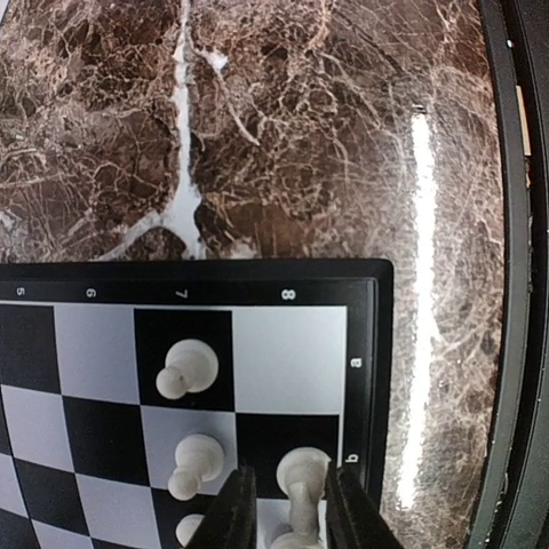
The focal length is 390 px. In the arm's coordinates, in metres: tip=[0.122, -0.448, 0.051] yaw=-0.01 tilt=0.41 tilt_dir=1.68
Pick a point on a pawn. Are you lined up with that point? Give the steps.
Pawn: pixel (198, 452)
Spot straight below the gripper: (293, 454)
Gap right in the picture ≈ -0.029 m
Gap up in the picture ≈ 0.002 m
Picture right, in the arm's axes = (cos(yaw), sin(yaw)) = (cos(-0.01), sin(-0.01)) = (1.000, -0.010)
Picture up, in the arm's axes = (-sin(yaw), cos(yaw)) = (0.010, 1.000)
Move = gap right × picture right + gap up × picture up = -0.029 × (1.000, -0.010) + 0.002 × (0.010, 1.000) = (-0.029, 0.002) m
Target = tip + move = (0.122, -0.448) + (-0.029, 0.002) = (0.093, -0.446) m
Distance to move = √((-0.029)² + 0.002²) = 0.029 m
Lined up (within 0.02 m)? 0.029 ≥ 0.02, so no
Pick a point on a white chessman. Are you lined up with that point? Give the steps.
White chessman: pixel (191, 360)
Spot straight below the gripper: (293, 454)
Gap right in the picture ≈ -0.028 m
Gap up in the picture ≈ 0.031 m
Picture right, in the arm's axes = (cos(yaw), sin(yaw)) = (cos(-0.01), sin(-0.01)) = (1.000, -0.010)
Picture up, in the arm's axes = (-sin(yaw), cos(yaw)) = (0.010, 1.000)
Move = gap right × picture right + gap up × picture up = -0.028 × (1.000, -0.010) + 0.031 × (0.010, 1.000) = (-0.028, 0.031) m
Target = tip + move = (0.122, -0.448) + (-0.028, 0.031) = (0.094, -0.417) m
Distance to move = √((-0.028)² + 0.031²) = 0.042 m
Lined up (within 0.02 m)? 0.042 ≥ 0.02, so no
